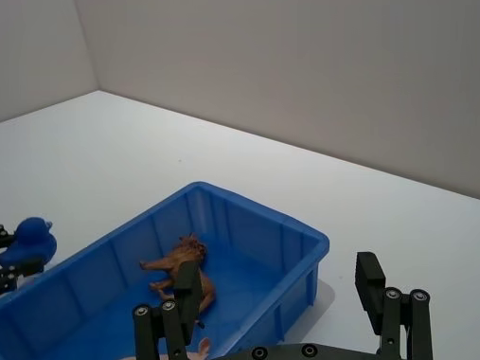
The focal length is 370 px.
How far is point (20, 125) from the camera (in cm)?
76.1
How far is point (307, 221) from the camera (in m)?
0.466
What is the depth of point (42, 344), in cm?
31.8
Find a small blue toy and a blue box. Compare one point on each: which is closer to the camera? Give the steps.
Small blue toy: pixel (34, 242), depth ≈ 37.7 cm
Blue box: pixel (44, 341), depth ≈ 32.0 cm
Depths: 32.0 < 37.7
Closer to the camera: blue box
